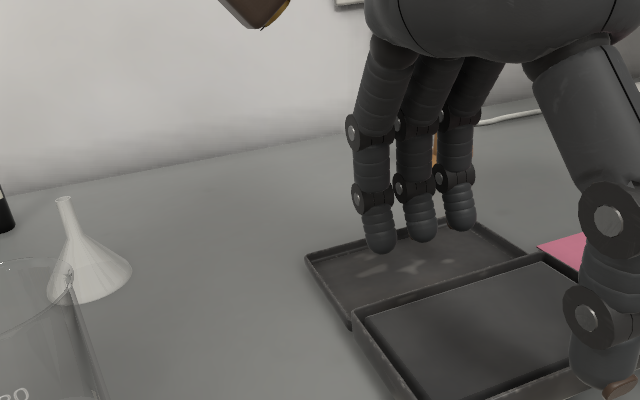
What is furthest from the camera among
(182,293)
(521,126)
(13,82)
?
(521,126)

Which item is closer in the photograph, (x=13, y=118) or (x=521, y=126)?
(x=13, y=118)

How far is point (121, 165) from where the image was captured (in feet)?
1.640

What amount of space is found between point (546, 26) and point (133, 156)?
44.1 centimetres

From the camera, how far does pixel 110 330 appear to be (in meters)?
0.268

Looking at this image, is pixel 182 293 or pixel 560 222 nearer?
pixel 182 293

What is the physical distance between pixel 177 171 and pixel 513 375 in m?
0.377

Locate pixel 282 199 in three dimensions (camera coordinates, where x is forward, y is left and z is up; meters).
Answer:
(0.402, 0.029, 0.000)

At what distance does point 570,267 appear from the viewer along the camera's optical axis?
248mm

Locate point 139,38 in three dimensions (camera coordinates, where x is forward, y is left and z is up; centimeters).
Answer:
(46.4, 16.4, 14.6)

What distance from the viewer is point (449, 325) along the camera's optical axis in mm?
221

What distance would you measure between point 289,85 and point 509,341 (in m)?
0.371

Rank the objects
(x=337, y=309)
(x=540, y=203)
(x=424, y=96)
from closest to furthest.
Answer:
1. (x=424, y=96)
2. (x=337, y=309)
3. (x=540, y=203)

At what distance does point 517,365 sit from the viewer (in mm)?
196

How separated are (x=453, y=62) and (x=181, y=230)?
0.240 m

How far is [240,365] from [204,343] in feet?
0.089

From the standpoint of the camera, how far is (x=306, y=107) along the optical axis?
0.531 m

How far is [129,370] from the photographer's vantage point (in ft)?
0.779

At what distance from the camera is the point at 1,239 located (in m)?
0.389

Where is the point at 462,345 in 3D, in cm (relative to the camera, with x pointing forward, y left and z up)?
(20.9, -5.8, -5.9)

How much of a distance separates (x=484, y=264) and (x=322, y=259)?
92 millimetres

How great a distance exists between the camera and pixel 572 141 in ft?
0.451

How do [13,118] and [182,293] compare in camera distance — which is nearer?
[182,293]
